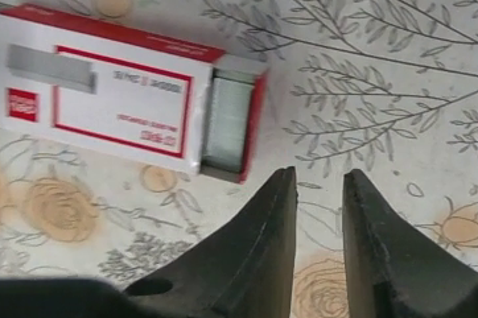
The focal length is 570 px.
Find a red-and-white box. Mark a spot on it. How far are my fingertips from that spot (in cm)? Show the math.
Where the fingertips would meet: at (317, 182), depth: about 14.9 cm
Red-and-white box: at (107, 85), depth: about 16.9 cm
Forward = object depth - fingertip depth = 16.9 - 14.9 = 2.0 cm
Right of the fingertips: about -6.2 cm
Down from the fingertips: about -2.6 cm
Total distance = sqrt(forward^2 + right^2 + down^2) = sqrt(2.0^2 + (-6.2)^2 + (-2.6)^2) = 7.0 cm
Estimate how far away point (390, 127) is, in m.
0.177
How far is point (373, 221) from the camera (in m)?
0.104
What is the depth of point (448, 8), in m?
0.162
